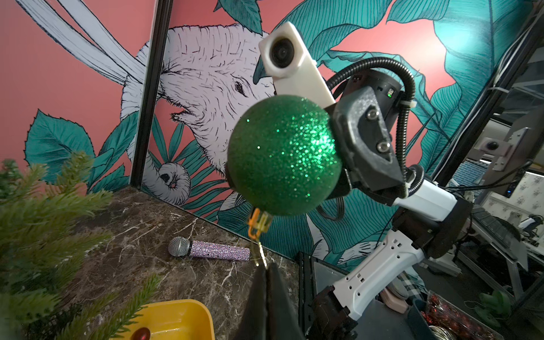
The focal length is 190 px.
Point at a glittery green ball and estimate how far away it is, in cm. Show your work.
Position in the image: (284, 164)
Endpoints: (266, 99), (297, 214)
Apparent size = sqrt((297 - 266)**2 + (214 - 99)**2) = 119 px
True size ~ 5.0 cm
Depth = focal length * true size / apparent size = 190 * 5.0 / 119 = 8.0 cm
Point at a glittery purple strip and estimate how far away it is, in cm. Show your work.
Position in the image: (203, 249)
Endpoints: (191, 248), (249, 255)
Apparent size = sqrt((249 - 191)**2 + (255 - 248)**2) = 58 px
True size ~ 17.9 cm
Depth = focal length * true size / apparent size = 190 * 17.9 / 58 = 58.6 cm
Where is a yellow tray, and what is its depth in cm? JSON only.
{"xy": [178, 319], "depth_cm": 39.2}
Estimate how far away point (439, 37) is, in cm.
51.0
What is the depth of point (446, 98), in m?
0.543
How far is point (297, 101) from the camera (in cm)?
8.3
